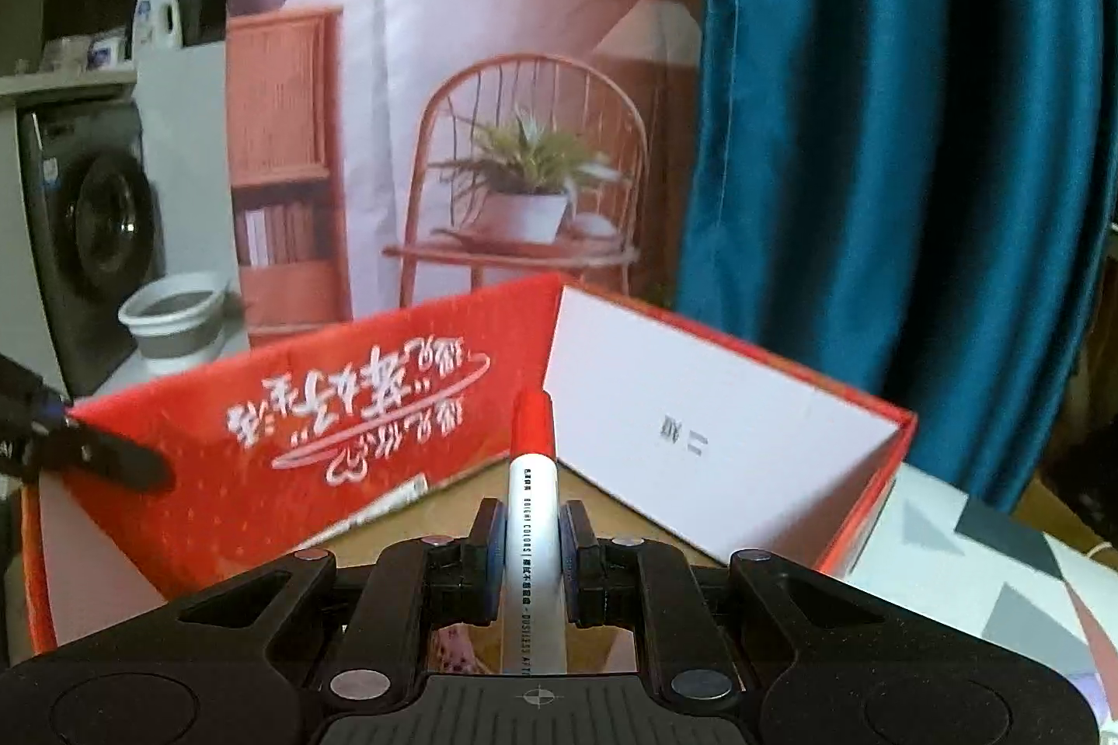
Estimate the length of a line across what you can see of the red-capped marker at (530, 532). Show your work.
True size ≈ 1.1 cm
Edge pixels: (506, 532), (559, 532)
Apparent size = 559 - 506 = 53 px
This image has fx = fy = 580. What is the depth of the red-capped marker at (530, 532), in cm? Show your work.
Distance = focal length · true size / apparent size = 580 · 1.1 / 53 = 12.0 cm
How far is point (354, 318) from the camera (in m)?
1.05
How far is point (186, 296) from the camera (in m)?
1.65
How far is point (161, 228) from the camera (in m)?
1.75
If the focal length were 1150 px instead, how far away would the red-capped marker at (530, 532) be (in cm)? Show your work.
Distance = focal length · true size / apparent size = 1150 · 1.1 / 53 = 23.9 cm
